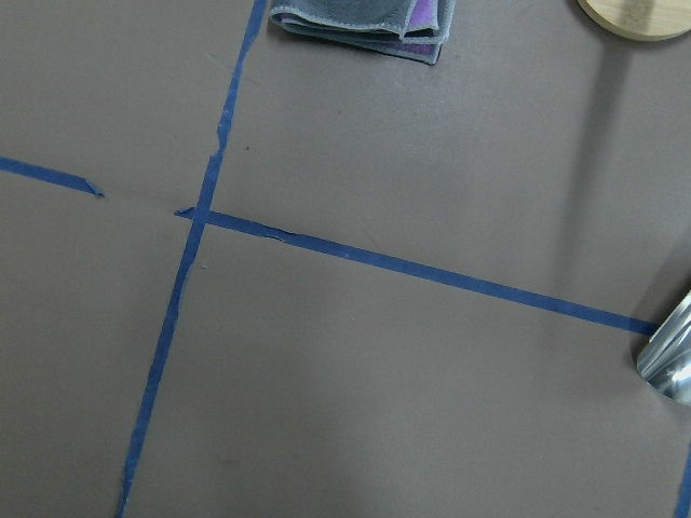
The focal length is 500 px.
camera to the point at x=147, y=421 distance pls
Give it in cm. That's 36.7 cm.
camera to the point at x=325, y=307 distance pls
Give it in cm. That's 37.2 cm.
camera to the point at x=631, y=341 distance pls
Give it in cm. That's 37.3 cm.
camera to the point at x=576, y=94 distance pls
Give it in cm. That's 38.0 cm.
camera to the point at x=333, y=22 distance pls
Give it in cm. That's 36.5 cm.
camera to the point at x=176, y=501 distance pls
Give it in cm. That's 36.5 cm.
